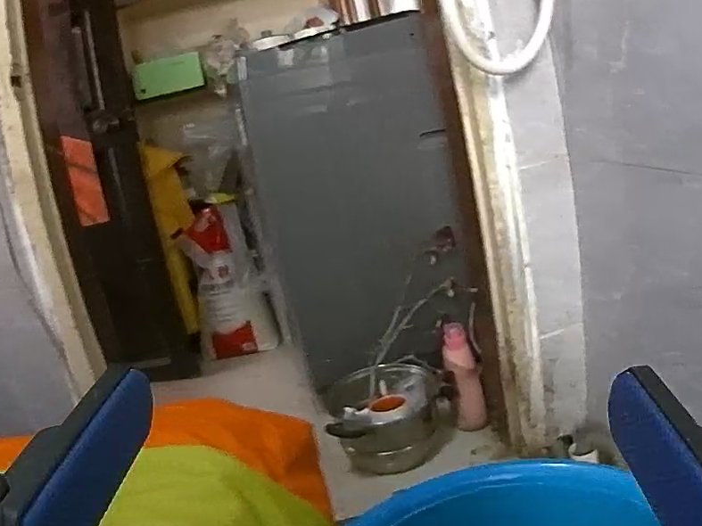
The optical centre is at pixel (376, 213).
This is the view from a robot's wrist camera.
Tell me the x, y and z of the pink bottle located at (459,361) as seen from the camera, in millimetres, with x forward, y left, z up. -> (1075, -176, -308)
